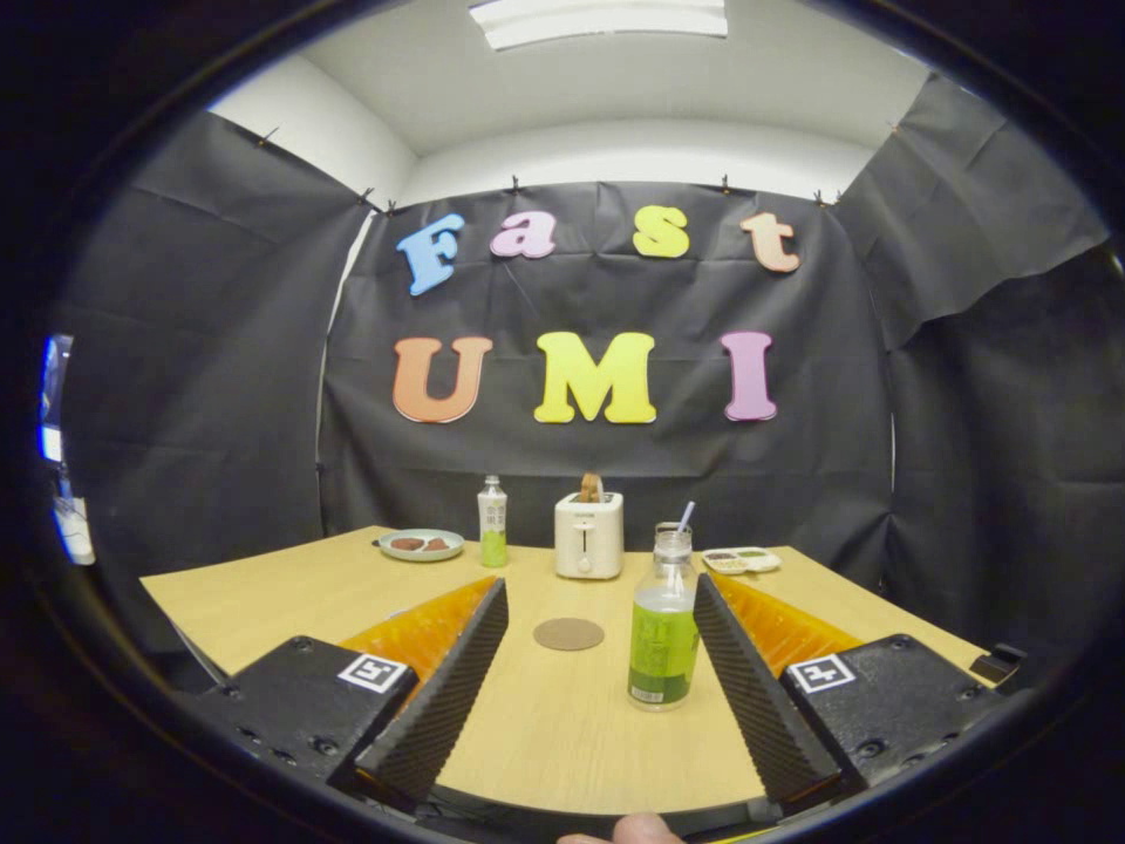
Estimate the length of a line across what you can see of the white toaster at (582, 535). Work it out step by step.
True size ≈ 12.5 cm
Edges: (554, 535), (622, 535)
Size in pixels = 622 - 554 = 68 px
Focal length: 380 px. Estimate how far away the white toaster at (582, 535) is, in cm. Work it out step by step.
Distance = focal length · true size / size in pixels = 380 · 12.5 / 68 = 69.9 cm
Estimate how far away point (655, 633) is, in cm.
25.2
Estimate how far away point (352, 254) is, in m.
1.094
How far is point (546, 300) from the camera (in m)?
1.062
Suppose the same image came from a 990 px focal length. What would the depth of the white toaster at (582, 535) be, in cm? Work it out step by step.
Distance = focal length · true size / size in pixels = 990 · 12.5 / 68 = 182.0 cm
